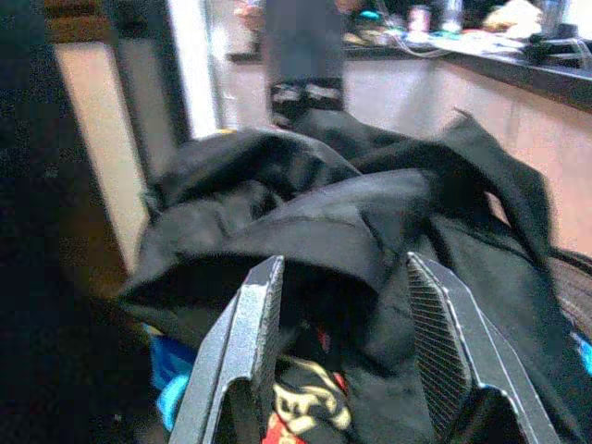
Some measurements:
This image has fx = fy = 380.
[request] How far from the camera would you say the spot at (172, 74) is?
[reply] 94.7 cm, roughly.
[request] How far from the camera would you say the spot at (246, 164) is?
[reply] 31.0 cm, roughly.
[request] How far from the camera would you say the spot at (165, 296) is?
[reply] 26.1 cm, roughly.
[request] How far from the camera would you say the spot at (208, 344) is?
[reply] 7.5 cm, roughly.
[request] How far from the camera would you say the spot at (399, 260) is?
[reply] 24.6 cm, roughly.
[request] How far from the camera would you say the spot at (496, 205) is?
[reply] 28.0 cm, roughly.
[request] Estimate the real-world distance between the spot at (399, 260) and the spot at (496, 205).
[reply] 9.6 cm or so.
